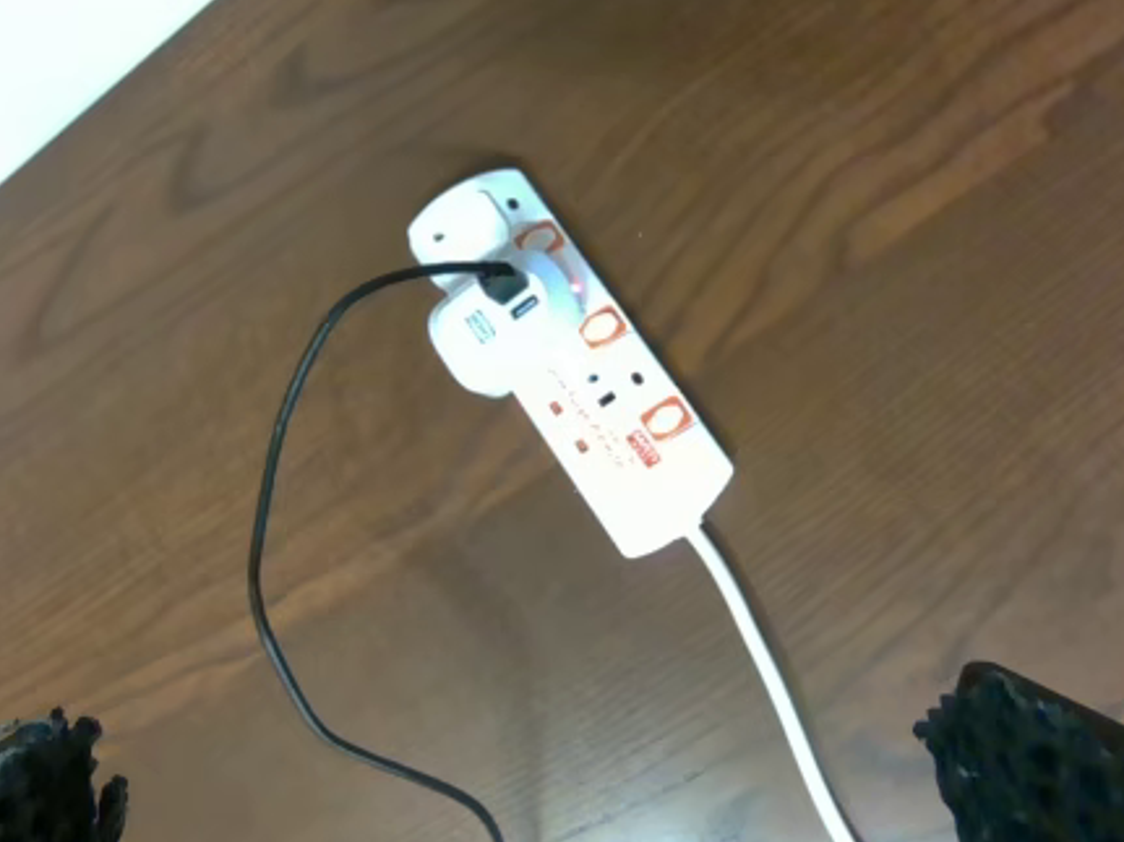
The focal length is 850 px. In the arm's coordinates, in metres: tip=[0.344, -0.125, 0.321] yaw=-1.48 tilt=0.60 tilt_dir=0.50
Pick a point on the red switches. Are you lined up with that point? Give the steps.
Red switches: pixel (606, 329)
Going straight down, the gripper lands at: (671, 605)
Gap right in the image ~ -0.026 m
Gap up in the image ~ 0.131 m
Image right, in the arm's axes = (cos(yaw), sin(yaw)) = (cos(-1.48), sin(-1.48)) = (0.091, -0.996)
Image up, in the arm's axes = (-sin(yaw), cos(yaw)) = (0.996, 0.091)
Move = gap right * image right + gap up * image up = -0.026 * (0.091, -0.996) + 0.131 * (0.996, 0.091) = (0.128, 0.038) m
New position = tip + move = (0.344, -0.125) + (0.128, 0.038) = (0.472, -0.087) m
Distance to move = sqrt(0.128**2 + 0.038**2) = 0.134 m
Lined up (within 0.02 m)? 0.134 >= 0.02, so no
